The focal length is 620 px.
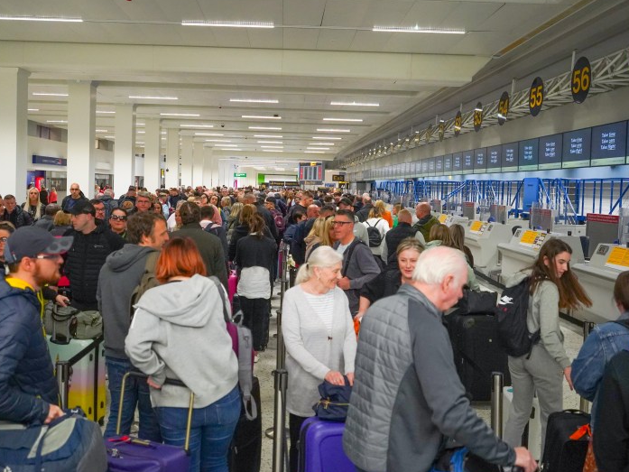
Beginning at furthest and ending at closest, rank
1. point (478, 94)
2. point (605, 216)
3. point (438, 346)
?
point (478, 94), point (605, 216), point (438, 346)

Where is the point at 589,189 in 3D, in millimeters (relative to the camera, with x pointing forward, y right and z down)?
(12881, 5610, -963)

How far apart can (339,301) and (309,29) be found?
27.1 ft

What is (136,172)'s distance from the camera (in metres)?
45.1

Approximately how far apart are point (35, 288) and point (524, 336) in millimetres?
2707

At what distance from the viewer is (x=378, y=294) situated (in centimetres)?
470

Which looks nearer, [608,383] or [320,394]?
[608,383]

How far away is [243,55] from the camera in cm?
1252

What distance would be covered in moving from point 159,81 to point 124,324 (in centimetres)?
1389

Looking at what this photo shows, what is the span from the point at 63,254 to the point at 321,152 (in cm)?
4521

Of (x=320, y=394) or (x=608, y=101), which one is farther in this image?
(x=608, y=101)

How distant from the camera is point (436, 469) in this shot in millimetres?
2132

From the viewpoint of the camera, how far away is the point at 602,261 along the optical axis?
7.96 metres

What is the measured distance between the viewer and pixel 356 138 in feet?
115

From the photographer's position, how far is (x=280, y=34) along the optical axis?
36.9 feet

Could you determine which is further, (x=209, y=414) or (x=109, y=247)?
(x=109, y=247)

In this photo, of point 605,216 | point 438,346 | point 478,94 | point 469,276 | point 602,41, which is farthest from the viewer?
point 478,94

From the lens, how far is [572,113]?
41.7ft

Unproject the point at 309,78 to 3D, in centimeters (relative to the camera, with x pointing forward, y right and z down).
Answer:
(1381, -12, -354)

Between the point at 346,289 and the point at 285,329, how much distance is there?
5.24ft

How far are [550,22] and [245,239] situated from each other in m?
6.92

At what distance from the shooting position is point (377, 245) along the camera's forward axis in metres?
9.15

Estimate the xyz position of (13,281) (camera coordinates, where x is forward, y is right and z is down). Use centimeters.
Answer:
(233, -115, 17)
